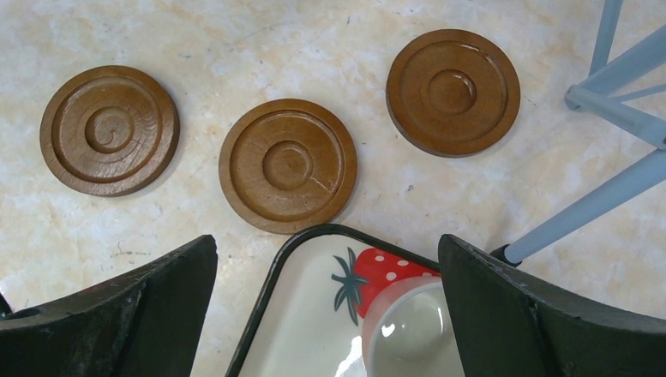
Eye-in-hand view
**Question:** Could you work out the distance between pixel 490,35 and the pale-inside cup located at 411,337?
**Answer:** 0.262 m

**Question:** The pale-inside cup located at 411,337 is less than 0.1 m from camera, true?
**Answer:** Nope

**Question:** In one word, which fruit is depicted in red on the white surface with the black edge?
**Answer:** Strawberry

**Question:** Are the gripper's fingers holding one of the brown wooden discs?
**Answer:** No, they are not.

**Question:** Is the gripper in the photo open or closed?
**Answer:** The gripper is open.

**Question:** What's the z-distance of the strawberry tray located at 260,311 from the camera?
**Answer:** 0.272 m

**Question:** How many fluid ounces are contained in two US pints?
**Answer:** Two US pints contain 32 US fluid ounces.

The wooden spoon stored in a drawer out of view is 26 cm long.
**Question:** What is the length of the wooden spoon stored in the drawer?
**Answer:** 26 cm

**Question:** In the actual world, pixel 486,82 is how far from the strawberry tray located at 260,311?
**Answer:** 0.256 m

